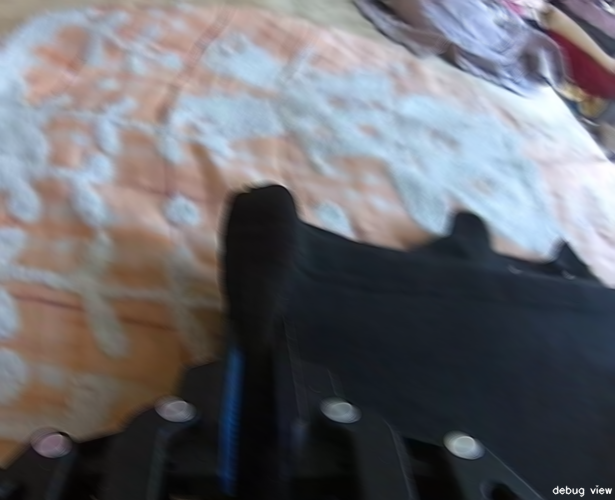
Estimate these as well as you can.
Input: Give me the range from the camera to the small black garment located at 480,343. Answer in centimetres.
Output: 16.8 centimeters.
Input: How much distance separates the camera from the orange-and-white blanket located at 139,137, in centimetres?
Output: 19.6 centimeters.
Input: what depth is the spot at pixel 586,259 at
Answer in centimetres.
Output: 32.3 centimeters.
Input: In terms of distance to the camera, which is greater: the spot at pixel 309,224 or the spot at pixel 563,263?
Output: The spot at pixel 563,263.
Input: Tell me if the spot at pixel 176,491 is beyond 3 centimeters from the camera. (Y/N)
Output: Y.
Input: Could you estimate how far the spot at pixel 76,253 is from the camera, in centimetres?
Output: 14.0 centimeters.
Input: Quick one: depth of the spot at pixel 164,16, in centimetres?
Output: 24.3 centimeters.
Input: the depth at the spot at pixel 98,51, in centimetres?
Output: 22.1 centimeters.
